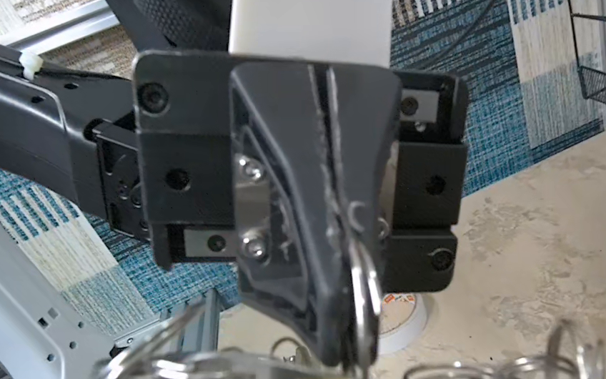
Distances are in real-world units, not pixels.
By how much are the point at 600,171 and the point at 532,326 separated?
0.289 metres

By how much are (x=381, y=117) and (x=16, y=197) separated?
731 mm

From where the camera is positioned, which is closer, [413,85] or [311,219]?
[311,219]

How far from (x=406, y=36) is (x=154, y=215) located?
2.020 ft

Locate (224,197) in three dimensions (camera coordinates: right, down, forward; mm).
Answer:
(-23, 3, 155)

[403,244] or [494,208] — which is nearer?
[403,244]

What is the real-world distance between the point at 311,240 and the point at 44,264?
2.565ft

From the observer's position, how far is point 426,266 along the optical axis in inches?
6.26

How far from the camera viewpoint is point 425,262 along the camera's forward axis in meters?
0.159

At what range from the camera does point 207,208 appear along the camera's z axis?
157 mm

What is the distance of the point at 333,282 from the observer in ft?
0.262

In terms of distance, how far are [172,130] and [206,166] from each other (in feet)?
0.046

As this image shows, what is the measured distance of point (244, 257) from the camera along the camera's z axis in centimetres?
14.6

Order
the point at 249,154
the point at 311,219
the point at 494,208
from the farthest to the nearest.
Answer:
1. the point at 494,208
2. the point at 249,154
3. the point at 311,219

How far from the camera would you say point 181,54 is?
0.139m

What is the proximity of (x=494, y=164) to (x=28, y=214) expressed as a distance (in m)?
0.701

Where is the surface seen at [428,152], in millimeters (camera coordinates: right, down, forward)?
(42, -11, 155)

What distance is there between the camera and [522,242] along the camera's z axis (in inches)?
22.44

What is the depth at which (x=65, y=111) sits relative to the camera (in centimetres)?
26.8

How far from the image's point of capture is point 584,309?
1.451 ft

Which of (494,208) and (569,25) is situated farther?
(569,25)

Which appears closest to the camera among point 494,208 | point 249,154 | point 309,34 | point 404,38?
point 249,154

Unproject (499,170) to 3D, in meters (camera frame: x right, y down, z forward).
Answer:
(0.336, -0.030, 0.785)
